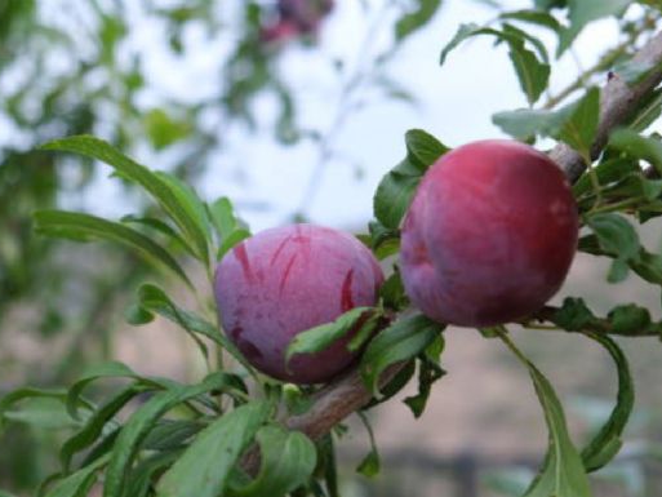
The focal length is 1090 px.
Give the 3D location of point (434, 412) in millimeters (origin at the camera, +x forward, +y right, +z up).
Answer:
(5942, 562, -893)

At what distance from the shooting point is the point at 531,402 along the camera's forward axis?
5.90 metres

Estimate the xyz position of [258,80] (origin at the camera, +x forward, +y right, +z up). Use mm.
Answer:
(1505, -100, 233)

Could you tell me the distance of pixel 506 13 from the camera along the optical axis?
441 mm

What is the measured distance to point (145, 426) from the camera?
0.39 meters

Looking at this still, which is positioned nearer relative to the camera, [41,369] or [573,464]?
[573,464]

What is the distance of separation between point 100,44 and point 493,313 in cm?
106

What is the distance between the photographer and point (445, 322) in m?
0.38

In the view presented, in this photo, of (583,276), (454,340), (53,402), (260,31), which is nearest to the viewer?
(53,402)

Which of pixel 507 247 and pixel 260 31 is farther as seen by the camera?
pixel 260 31

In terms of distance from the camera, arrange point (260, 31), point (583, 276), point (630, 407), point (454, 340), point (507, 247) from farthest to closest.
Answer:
point (454, 340), point (583, 276), point (260, 31), point (630, 407), point (507, 247)

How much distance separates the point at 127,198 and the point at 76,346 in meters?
0.22

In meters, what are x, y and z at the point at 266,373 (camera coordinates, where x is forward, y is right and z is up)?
(0.44, -0.03, -0.05)

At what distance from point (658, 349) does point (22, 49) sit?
4.45 meters

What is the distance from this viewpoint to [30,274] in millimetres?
1474

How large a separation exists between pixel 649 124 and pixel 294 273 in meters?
0.14

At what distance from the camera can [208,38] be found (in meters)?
1.51

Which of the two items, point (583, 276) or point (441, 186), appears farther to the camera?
point (583, 276)

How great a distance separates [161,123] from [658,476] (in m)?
3.05

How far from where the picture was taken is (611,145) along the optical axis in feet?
1.21

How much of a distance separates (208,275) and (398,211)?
109mm

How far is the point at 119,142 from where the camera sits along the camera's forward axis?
136 centimetres

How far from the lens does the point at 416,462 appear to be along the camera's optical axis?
13.1ft
